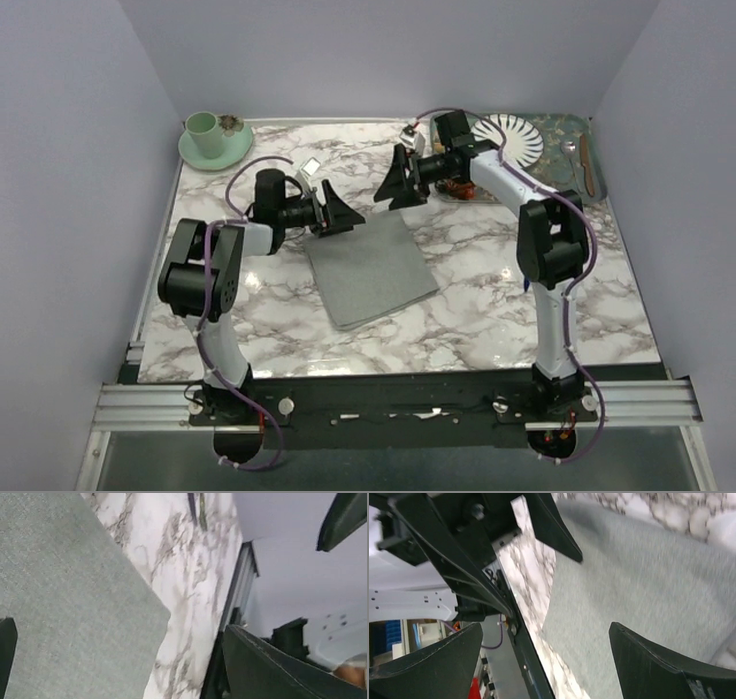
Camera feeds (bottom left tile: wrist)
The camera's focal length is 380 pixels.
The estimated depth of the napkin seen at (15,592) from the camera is 23 centimeters.
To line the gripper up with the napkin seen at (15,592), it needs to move 7 centimeters to the left.
